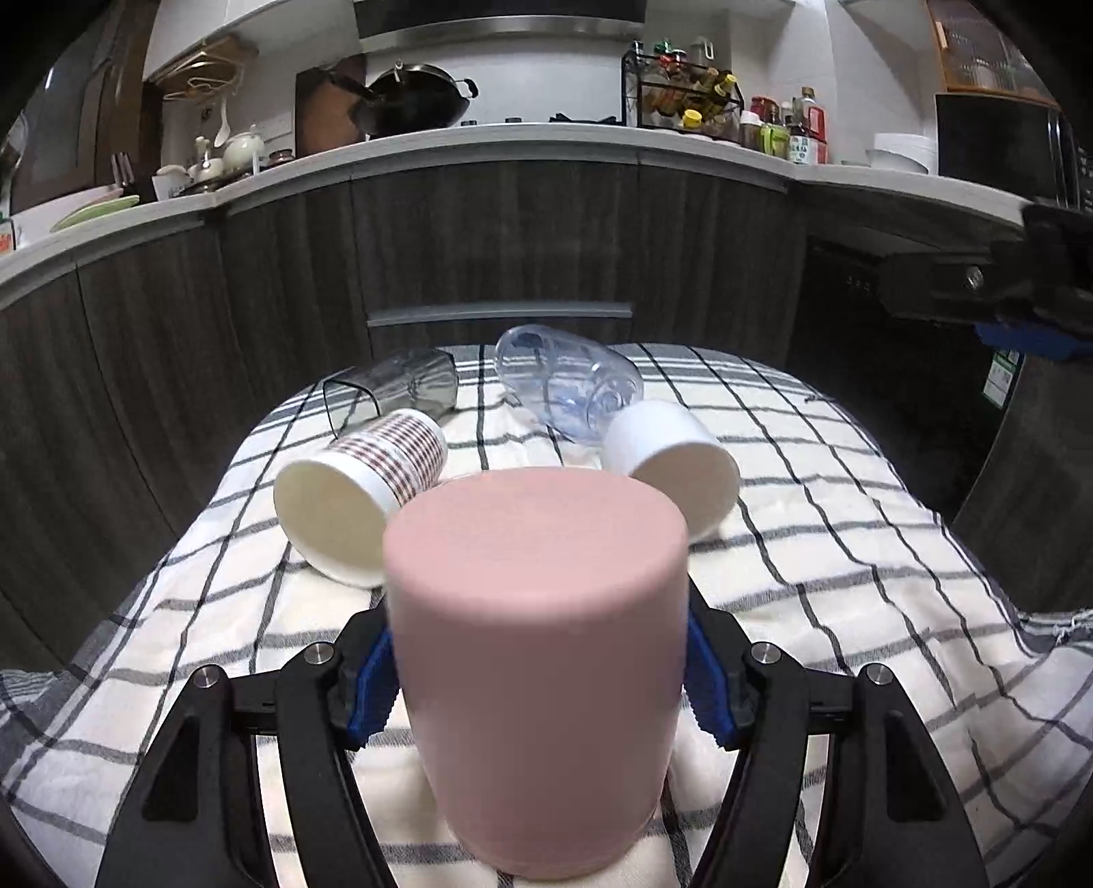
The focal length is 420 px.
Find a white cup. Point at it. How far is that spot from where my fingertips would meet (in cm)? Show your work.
Where the fingertips would meet: pixel (541, 572), depth ≈ 13.1 cm
White cup: pixel (673, 461), depth ≈ 19.0 cm
Forward = object depth − fingertip depth = 19.0 − 13.1 = 5.9 cm
Right of the fingertips ≈ 6.2 cm
Down from the fingertips ≈ -3.5 cm
Distance = √(forward² + right² + down²) = √(5.9² + 6.2² + (-3.5)²) = 9.2 cm
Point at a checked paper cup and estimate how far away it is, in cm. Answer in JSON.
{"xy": [361, 485], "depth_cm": 16.3}
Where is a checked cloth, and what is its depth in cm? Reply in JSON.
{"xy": [853, 594], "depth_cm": 17.7}
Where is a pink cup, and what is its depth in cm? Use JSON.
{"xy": [537, 656], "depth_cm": 5.9}
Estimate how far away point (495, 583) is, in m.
0.063
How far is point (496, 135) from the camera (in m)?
0.625
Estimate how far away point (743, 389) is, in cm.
38.7
